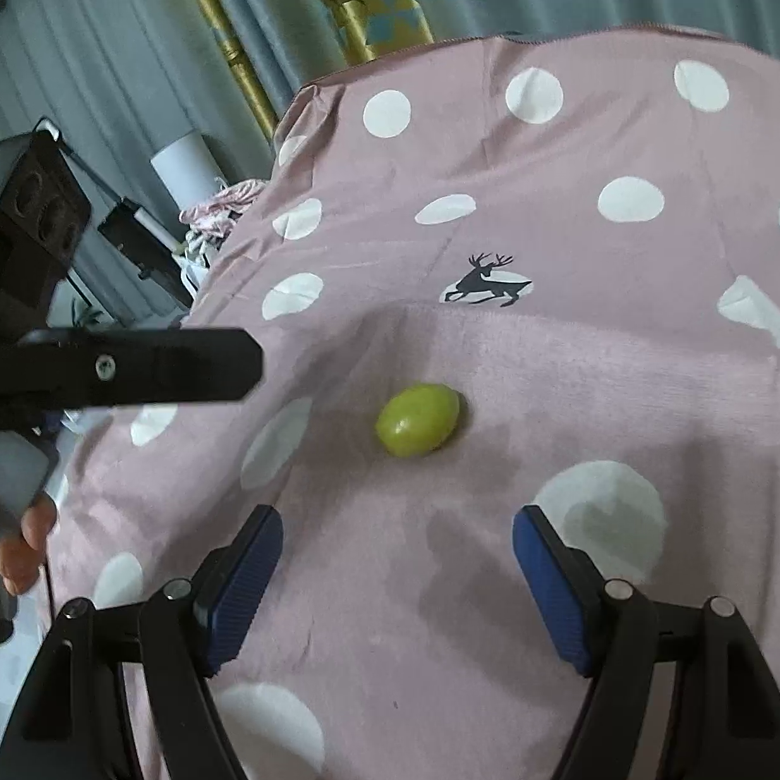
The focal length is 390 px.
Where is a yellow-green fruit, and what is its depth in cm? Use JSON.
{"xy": [419, 418], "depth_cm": 19.6}
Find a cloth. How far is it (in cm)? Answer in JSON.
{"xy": [637, 241], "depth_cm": 25.9}
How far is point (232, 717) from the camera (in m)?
0.14
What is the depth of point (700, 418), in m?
0.15
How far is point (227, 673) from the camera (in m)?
0.16
